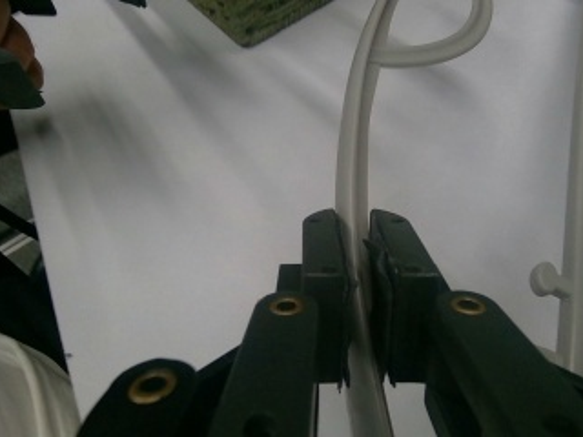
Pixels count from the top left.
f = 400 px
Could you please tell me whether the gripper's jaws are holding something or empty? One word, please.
Holding

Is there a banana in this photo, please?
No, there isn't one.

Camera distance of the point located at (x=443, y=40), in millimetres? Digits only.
227

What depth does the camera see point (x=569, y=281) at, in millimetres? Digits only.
139

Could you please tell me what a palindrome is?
A palindrome is a word or phrase that reads the same forwards and backwards, such as "level".

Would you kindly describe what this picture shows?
A dark gripper with brass-coloured pivots has a long, pale, flexible strip between its jaws above a white surface, with part of a green textured object at the top.

